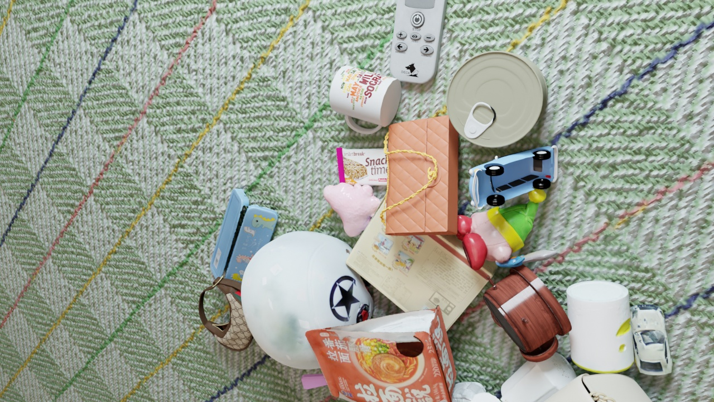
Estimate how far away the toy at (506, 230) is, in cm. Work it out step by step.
Edges: (457, 218), (546, 195)
Actual size ~ 13.4 cm
Apparent size = sqrt((546 - 457)**2 + (218 - 195)**2) = 92 px
Focal length ~ 510 px
Depth = focal length * actual size / apparent size = 510 * 13.4 / 92 = 74.3 cm
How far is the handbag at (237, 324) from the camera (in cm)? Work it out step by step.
Edges: (221, 276), (238, 351)
Actual size ~ 15.8 cm
Apparent size = sqrt((238 - 221)**2 + (351 - 276)**2) = 77 px
Depth = focal length * actual size / apparent size = 510 * 15.8 / 77 = 104.6 cm
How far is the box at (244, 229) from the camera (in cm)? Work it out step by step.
Edges: (242, 189), (215, 278)
Actual size ~ 18.5 cm
Apparent size = sqrt((242 - 215)**2 + (278 - 189)**2) = 93 px
Depth = focal length * actual size / apparent size = 510 * 18.5 / 93 = 101.5 cm
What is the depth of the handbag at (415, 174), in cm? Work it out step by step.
Edges: (423, 118), (422, 234)
Actual size ~ 17.5 cm
Apparent size = sqrt((423 - 422)**2 + (234 - 118)**2) = 116 px
Depth = focal length * actual size / apparent size = 510 * 17.5 / 116 = 76.9 cm
